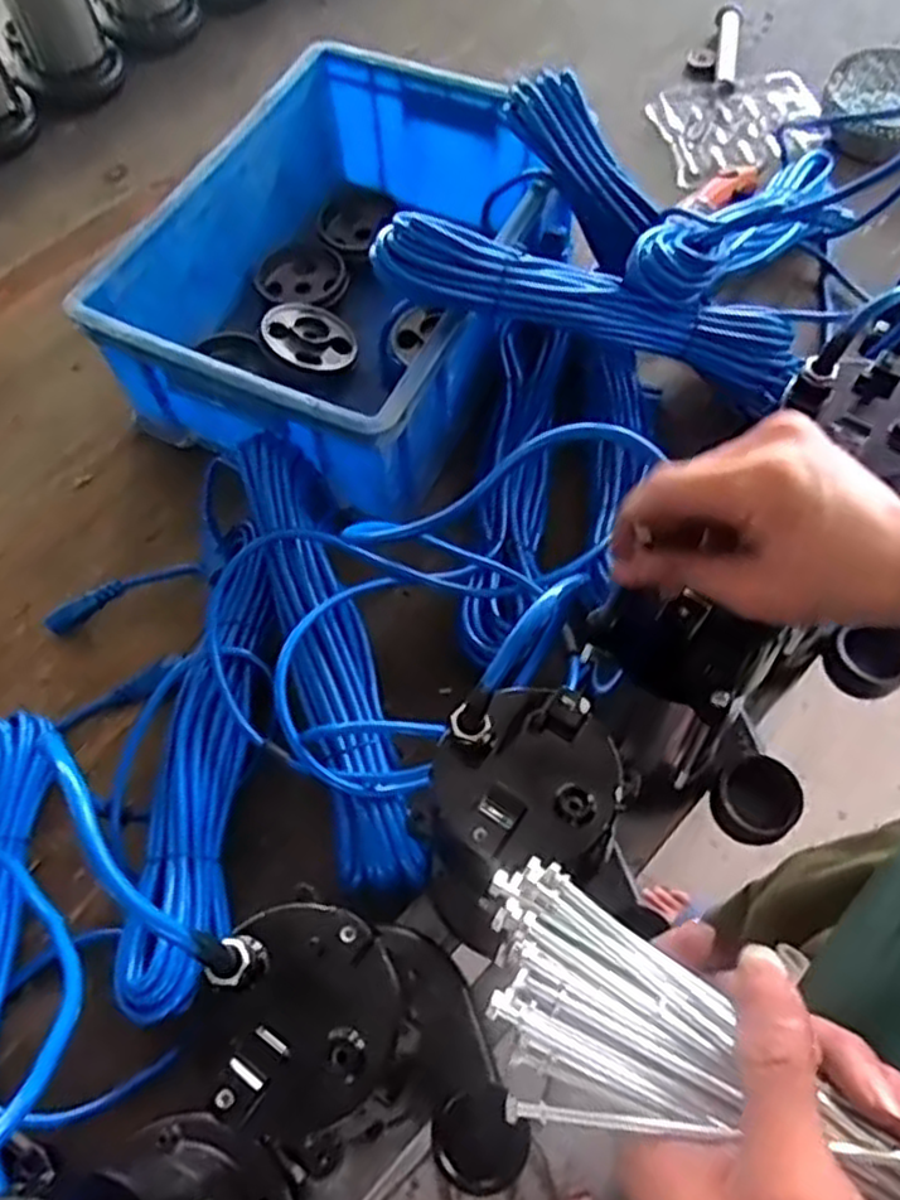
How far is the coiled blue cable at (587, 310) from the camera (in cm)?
66.3
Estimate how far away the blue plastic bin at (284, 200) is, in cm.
77.1
